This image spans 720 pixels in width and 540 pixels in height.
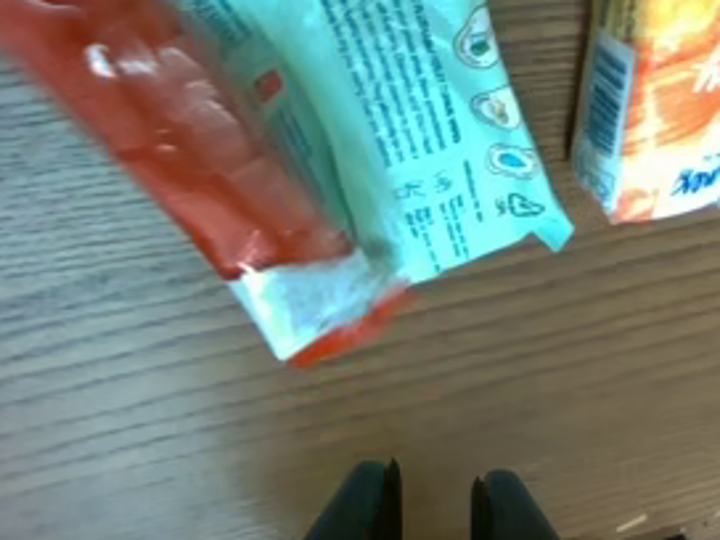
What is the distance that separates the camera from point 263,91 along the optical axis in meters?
0.15

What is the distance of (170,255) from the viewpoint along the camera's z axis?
0.21m

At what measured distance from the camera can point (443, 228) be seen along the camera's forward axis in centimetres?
20.0

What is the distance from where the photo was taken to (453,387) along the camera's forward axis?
0.906 feet

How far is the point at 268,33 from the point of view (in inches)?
5.79

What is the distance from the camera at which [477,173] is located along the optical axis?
0.19 metres

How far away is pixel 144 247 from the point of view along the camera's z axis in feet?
0.69

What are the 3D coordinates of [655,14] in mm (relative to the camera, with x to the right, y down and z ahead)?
(61, -52, 168)

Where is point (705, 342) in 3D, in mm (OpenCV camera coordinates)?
(122, 26, 295)

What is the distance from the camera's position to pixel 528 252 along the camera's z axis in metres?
0.24

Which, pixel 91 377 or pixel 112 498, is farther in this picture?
pixel 112 498

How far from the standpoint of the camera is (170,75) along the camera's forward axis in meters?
0.13

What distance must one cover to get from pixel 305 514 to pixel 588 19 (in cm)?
19.2

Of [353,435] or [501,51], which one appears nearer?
[501,51]

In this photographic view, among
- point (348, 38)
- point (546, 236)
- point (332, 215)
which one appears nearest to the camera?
point (348, 38)

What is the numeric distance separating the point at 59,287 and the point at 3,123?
0.05 m

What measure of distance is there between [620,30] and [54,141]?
0.404 ft

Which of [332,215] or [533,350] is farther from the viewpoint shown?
[533,350]

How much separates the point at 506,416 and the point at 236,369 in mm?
100

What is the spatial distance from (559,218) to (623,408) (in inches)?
4.78

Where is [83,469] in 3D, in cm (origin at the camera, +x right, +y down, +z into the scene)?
(-7.8, 5.6, 25.9)

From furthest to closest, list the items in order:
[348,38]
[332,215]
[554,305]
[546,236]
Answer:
[554,305] → [546,236] → [332,215] → [348,38]

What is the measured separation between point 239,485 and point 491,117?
6.37 inches
